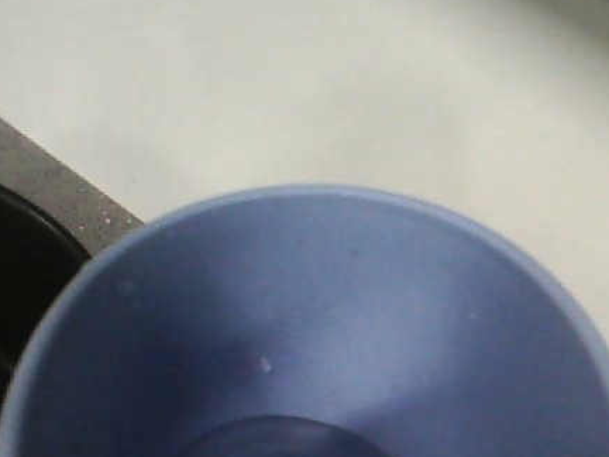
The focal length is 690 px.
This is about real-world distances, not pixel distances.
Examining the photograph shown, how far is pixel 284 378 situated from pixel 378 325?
0.024 m

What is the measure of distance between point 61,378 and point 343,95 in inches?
12.55

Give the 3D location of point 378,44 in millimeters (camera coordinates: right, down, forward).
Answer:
(39, -97, 367)

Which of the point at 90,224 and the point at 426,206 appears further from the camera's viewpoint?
the point at 90,224

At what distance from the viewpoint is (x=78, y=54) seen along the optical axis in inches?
18.49

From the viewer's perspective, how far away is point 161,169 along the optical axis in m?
0.474

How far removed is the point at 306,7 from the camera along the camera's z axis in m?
0.379

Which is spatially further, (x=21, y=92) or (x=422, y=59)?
(x=21, y=92)

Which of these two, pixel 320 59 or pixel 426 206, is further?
pixel 320 59

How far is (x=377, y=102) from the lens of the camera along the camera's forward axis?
380 millimetres

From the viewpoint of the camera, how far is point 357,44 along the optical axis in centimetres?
37.3

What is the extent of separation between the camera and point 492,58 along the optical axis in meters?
0.342

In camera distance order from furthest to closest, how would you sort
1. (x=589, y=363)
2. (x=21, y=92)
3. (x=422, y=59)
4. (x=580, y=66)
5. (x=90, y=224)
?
(x=21, y=92)
(x=90, y=224)
(x=422, y=59)
(x=580, y=66)
(x=589, y=363)

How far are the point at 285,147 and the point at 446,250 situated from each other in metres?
0.317

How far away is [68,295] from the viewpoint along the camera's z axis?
0.300ft

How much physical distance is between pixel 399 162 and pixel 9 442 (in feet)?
1.079

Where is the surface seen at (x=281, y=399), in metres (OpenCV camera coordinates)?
(-0.005, 0.034, 0.137)

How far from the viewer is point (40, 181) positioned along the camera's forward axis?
48.7cm

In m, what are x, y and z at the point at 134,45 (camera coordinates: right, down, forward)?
(-0.107, -0.115, 0.445)

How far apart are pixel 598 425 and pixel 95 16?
1.423 feet

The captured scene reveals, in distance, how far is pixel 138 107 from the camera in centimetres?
46.2

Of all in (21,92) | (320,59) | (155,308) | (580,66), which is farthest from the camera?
(21,92)

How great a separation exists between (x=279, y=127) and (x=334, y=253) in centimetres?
30.8
